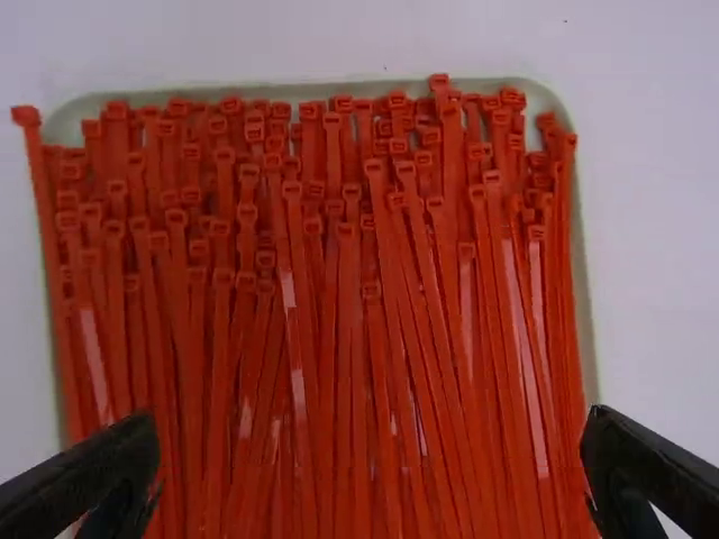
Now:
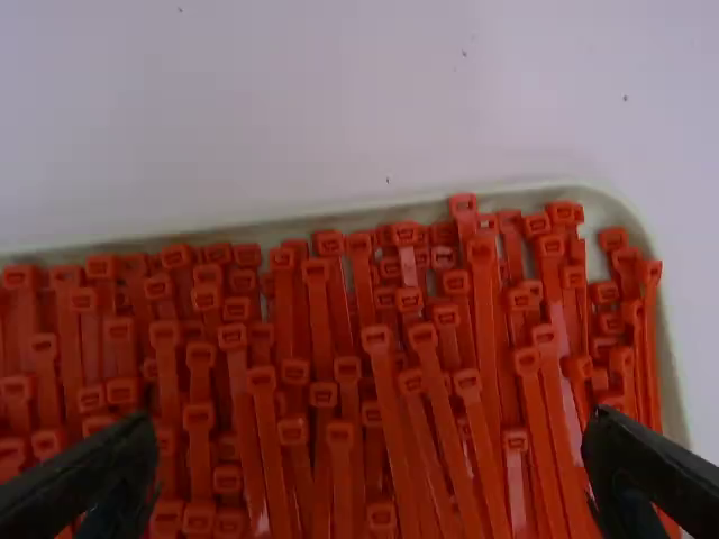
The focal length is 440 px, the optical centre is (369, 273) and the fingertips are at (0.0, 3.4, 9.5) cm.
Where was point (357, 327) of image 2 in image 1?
[359, 165]
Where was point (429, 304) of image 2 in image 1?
[411, 151]
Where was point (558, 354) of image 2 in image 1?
[500, 193]
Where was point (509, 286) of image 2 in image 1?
[469, 143]
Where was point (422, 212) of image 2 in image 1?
[410, 90]
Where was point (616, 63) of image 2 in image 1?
out of view
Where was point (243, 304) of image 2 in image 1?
[280, 140]
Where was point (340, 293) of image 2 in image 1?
[349, 139]
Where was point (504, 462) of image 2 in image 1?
[458, 265]
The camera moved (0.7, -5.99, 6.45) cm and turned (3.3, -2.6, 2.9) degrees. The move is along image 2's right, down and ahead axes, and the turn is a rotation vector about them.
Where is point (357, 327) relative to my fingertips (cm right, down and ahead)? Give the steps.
Match in image 1: (359, 165)
Lens distortion: small
With the camera's turn undone = (359, 165) rotated by (-3.3, 2.6, -2.9) degrees = (374, 192)
Disparity in y = 192 - 327 = -135 px
Pixels from centre = 192 - 273 = -81 px
Depth = (focal length * move down - pixels from centre * move ahead) / disparity = (440 * (-5.99) - (-81) * 6.45) / (-135) = (-2635.6 - (-522.45)) / (-135) = -2113.15 / (-135) = 15.7 cm
Right of the camera = (x - centre x) * depth / focal length = (357 - 369) * 15.7 / 440 = -0.4 cm
Down from the camera = (y - centre y) * depth / focal length = (327 - 273) * 15.7 / 440 = 1.9 cm
From the fingertips = (right, down, depth) - fingertips = (-0.4, 1.9, 15.7) - (0.0, 3.4, 9.5) = (-0.4, -1.5, 6.2) cm
Between the fingers? no
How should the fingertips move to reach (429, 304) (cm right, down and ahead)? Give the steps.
Match in image 1: (411, 151)
Lens distortion: small
With the camera's turn undone = (411, 151) rotated by (-3.3, 2.6, -2.9) degrees = (425, 175)
Disparity in y = 175 - 304 = -129 px
Pixels from centre = 175 - 273 = -98 px
Depth = (focal length * move down - pixels from centre * move ahead) / disparity = (440 * (-5.99) - (-98) * 6.45) / (-129) = (-2635.6 - (-632.1)) / (-129) = -2003.5 / (-129) = 15.5 cm
Right of the camera = (x - centre x) * depth / focal length = (429 - 369) * 15.5 / 440 = 2.1 cm
Down from the camera = (y - centre y) * depth / focal length = (304 - 273) * 15.5 / 440 = 1.1 cm
From the fingertips = (right, down, depth) - fingertips = (2.1, 1.1, 15.5) - (0.0, 3.4, 9.5) = (2.1, -2.3, 6.0) cm
Between the fingers? no
